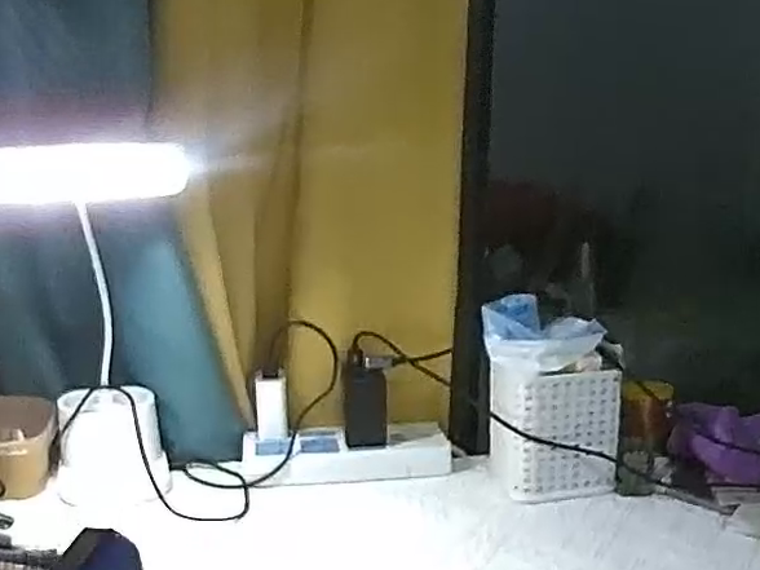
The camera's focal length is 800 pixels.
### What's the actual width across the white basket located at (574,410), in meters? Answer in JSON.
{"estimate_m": 0.107}

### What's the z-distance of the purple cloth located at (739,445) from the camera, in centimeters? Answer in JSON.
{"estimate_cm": 61.1}

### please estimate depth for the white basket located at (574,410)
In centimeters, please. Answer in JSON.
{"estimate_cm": 62.9}

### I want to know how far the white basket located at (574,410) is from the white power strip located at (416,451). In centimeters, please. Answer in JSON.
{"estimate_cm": 15.2}

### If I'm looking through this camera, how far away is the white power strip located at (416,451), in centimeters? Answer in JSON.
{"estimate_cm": 69.5}

